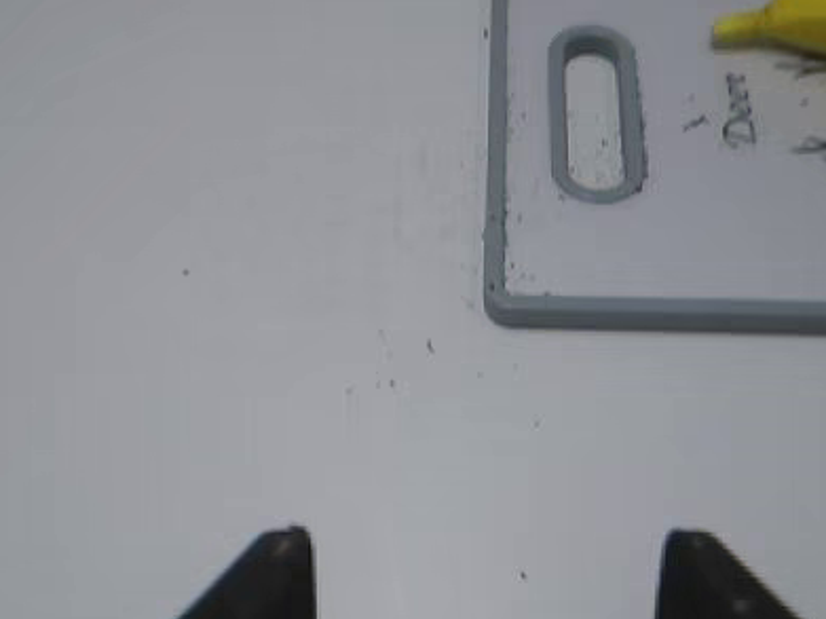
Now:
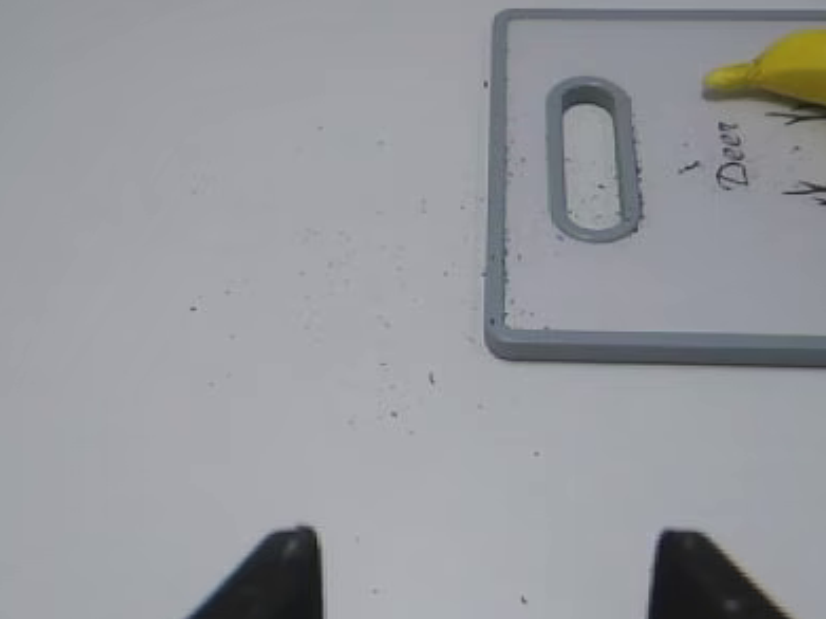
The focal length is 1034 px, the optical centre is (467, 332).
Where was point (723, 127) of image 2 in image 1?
[730, 80]
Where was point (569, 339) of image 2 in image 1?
[570, 304]
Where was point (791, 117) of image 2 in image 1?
[800, 69]
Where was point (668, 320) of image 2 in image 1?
[672, 284]
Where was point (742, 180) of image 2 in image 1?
[749, 137]
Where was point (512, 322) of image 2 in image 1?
[512, 287]
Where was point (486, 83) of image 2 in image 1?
[486, 32]
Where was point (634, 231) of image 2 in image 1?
[638, 190]
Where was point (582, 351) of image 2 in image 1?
[583, 317]
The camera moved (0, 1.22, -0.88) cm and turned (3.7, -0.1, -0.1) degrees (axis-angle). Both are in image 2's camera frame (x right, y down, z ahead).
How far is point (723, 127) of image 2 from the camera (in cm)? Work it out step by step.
In image 1: (730, 80)
Lens distortion: small
With the camera's turn undone = (730, 80) rotated by (-3.7, 0.1, 0.1) degrees = (729, 150)
Shift in y = 150 − 127 = 23 px
Pixels from centre = 150 − 332 = -182 px
Depth = (focal length × move down − pixels from centre × move ahead) / shift = (1034 × 1.22 − (-182) × (-0.88)) / 23 = (1261.48 − 160.16) / 23 = 1101.32 / 23 = 47.9 cm
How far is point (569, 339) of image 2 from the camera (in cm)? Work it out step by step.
In image 1: (570, 304)
Lens distortion: small
With the camera's turn undone = (570, 304) rotated by (-3.7, 0.1, 0.1) degrees = (572, 371)
Shift in y = 371 − 339 = 32 px
Pixels from centre = 371 − 332 = 39 px
Depth = (focal length × move down − pixels from centre × move ahead) / shift = (1034 × 1.22 − 39 × (-0.88)) / 32 = (1261.48 − (-34.32)) / 32 = 1295.8 / 32 = 40.5 cm
